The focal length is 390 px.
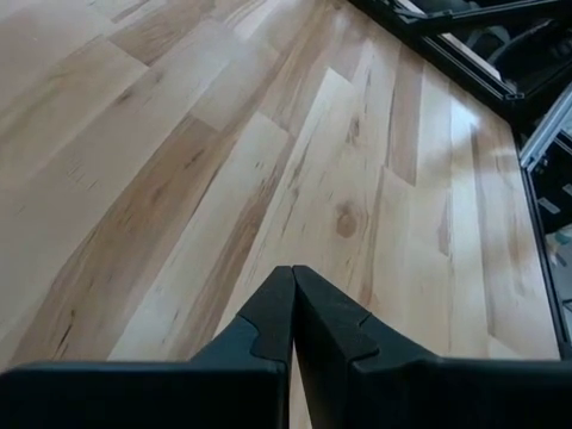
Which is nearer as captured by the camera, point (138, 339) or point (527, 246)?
point (138, 339)

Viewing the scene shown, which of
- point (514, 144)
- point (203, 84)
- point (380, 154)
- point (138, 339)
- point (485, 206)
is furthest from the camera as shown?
point (514, 144)

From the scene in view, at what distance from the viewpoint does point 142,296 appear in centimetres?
20.6

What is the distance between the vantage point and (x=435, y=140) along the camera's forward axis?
1.581 ft

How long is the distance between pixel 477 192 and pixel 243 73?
30.4 cm

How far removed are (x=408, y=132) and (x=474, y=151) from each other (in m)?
0.12

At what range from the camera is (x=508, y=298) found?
385 millimetres

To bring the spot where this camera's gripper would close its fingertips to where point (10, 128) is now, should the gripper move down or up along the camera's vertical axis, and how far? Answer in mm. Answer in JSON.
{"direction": "up", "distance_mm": 71}

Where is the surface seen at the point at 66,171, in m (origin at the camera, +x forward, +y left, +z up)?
(0.218, 0.130, 0.026)

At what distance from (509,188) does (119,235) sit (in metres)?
0.49

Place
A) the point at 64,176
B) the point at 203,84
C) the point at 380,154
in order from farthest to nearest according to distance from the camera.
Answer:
the point at 380,154, the point at 203,84, the point at 64,176

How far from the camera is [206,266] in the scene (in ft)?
0.77

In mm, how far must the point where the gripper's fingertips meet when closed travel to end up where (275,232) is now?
168

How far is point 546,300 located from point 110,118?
45.1cm

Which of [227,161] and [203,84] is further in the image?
[203,84]

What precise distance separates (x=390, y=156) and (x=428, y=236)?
0.306ft

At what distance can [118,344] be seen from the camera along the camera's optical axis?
0.19 meters

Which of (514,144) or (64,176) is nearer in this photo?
(64,176)

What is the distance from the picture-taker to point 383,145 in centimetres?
41.3

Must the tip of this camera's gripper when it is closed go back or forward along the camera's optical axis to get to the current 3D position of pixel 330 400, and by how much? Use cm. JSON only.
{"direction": "back", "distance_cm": 4.1}

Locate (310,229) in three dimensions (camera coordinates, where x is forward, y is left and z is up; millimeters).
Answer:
(296, -18, -11)

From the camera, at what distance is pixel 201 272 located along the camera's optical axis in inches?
9.11

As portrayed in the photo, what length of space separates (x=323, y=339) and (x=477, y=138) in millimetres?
556

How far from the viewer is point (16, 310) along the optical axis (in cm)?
17.1

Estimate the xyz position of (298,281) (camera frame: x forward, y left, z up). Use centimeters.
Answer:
(9.2, -0.3, -1.6)

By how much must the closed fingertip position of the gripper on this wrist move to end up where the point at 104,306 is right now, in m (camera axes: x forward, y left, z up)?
(0.083, 0.097, -0.028)

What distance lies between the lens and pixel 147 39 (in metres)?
0.31
